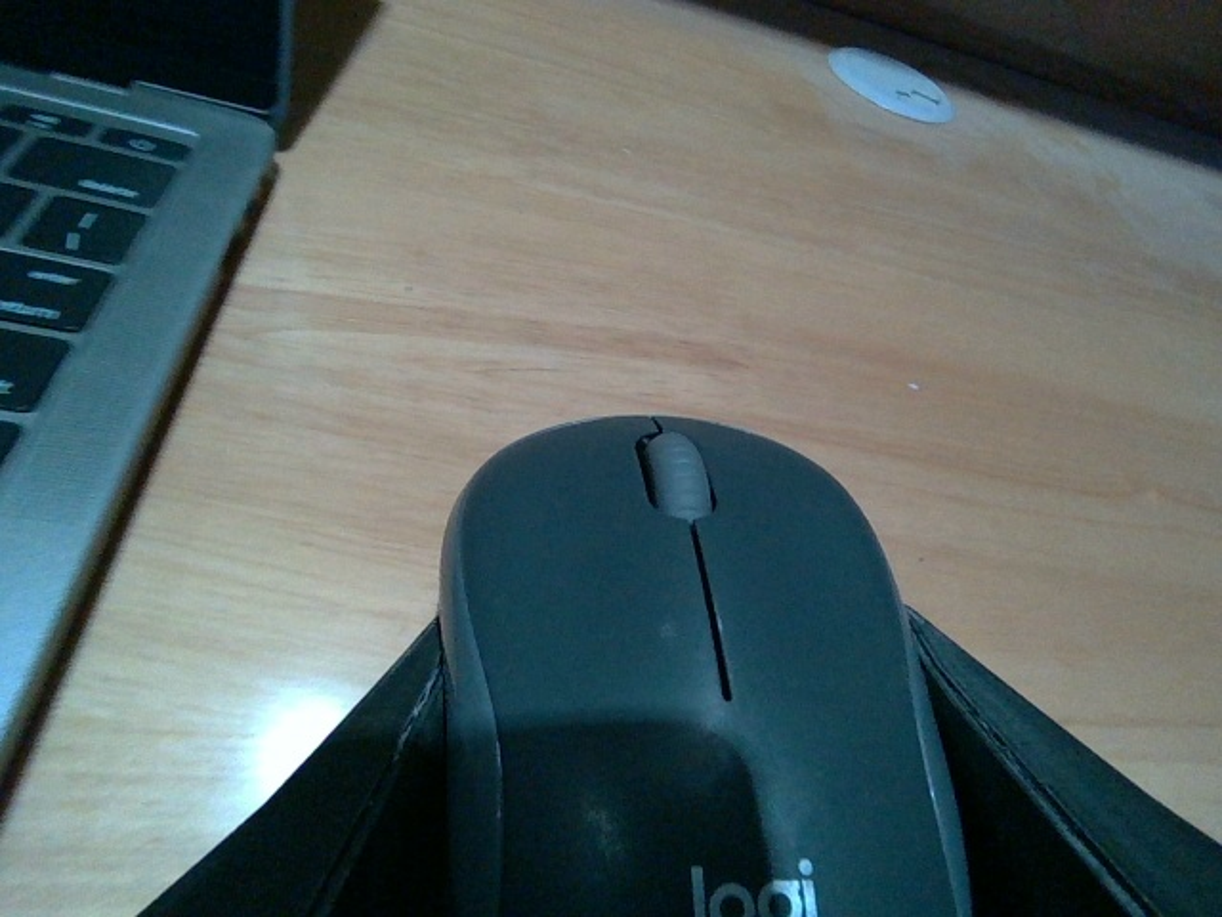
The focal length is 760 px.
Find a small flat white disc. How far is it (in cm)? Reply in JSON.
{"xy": [892, 86], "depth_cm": 39.7}
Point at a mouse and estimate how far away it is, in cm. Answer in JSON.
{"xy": [688, 669], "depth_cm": 7.7}
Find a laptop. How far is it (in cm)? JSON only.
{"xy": [96, 287], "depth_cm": 13.8}
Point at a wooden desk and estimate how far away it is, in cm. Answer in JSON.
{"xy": [575, 251], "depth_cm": 21.7}
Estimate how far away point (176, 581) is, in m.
0.12
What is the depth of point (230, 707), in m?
0.11
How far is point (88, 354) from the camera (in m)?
0.13
